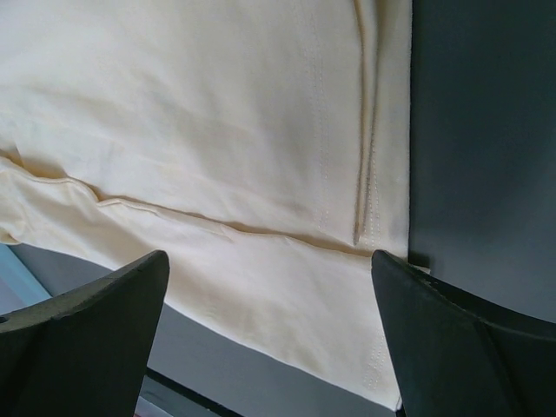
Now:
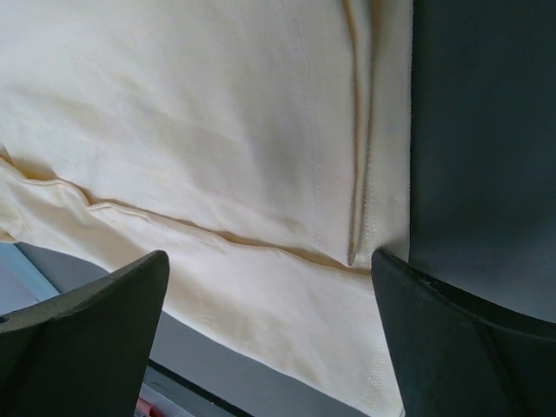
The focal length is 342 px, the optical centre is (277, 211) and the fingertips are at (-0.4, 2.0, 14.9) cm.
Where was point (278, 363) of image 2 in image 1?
[281, 353]
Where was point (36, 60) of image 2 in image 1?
[61, 60]
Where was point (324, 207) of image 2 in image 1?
[331, 191]
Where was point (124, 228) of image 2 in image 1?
[132, 224]
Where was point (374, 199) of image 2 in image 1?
[378, 181]
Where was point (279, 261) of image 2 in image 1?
[286, 247]
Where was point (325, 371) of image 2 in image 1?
[327, 358]
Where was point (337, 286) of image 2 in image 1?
[341, 269]
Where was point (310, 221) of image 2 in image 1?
[318, 205]
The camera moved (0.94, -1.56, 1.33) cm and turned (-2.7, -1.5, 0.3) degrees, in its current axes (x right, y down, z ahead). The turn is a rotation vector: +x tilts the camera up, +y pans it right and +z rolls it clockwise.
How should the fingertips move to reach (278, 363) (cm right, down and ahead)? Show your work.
In image 1: (281, 353)
Lens distortion: small
With the camera's turn undone = (281, 353) rotated by (2.7, 1.5, -0.3) degrees = (290, 334)
Parallax in y = 334 − 363 = -29 px
Pixels from centre = 334 − 211 = 123 px
Depth = (focal length × move down − pixels from centre × move ahead) / parallax = (342 × (-1.56) − 123 × 1.33) / (-29) = (-533.52 − 163.59) / (-29) = -697.11 / (-29) = 24.0 cm
Right of the camera = (x − centre x) × depth / focal length = (278 − 277) × 24.0 / 342 = 0.1 cm
Down from the camera = (y − centre y) × depth / focal length = (363 − 211) × 24.0 / 342 = 10.7 cm
Offset = (right, down, depth) − fingertips = (0.1, 10.7, 24.0) − (-0.4, 2.0, 14.9) = (0.5, 8.7, 9.1) cm
Between the fingers? no
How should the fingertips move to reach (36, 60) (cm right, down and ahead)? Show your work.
In image 1: (61, 60)
Lens distortion: small
With the camera's turn undone = (61, 60) rotated by (2.7, 1.5, -0.3) degrees = (68, 44)
Parallax in x = 68 − 36 = 32 px
Pixels from centre = 68 − 277 = -209 px
Depth = (focal length × move right − pixels from centre × move ahead) / parallax = (342 × 0.94 − (-209) × 1.33) / 32 = (321.48 − (-277.97)) / 32 = 599.45 / 32 = 18.7 cm
Right of the camera ≈ -13.4 cm
Down from the camera ≈ -8.4 cm
Offset = (right, down, depth) − fingertips = (-13.4, -8.4, 18.7) − (-0.4, 2.0, 14.9) = (-13.0, -10.4, 3.8) cm
Between the fingers? no
